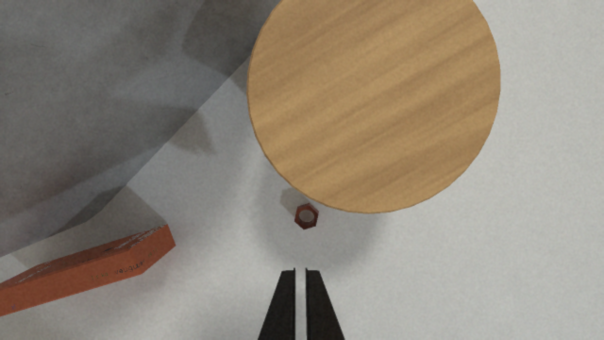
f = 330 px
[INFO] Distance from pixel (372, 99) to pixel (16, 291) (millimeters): 149
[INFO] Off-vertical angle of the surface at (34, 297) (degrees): 90
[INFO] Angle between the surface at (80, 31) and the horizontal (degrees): 90
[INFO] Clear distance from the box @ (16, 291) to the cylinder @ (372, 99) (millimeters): 68
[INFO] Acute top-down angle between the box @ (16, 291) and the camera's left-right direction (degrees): 18
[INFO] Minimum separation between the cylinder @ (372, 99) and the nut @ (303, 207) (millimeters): 17
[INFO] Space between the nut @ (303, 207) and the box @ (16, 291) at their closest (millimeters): 56
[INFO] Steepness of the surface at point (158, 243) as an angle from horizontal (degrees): 90
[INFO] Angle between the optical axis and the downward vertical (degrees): 9
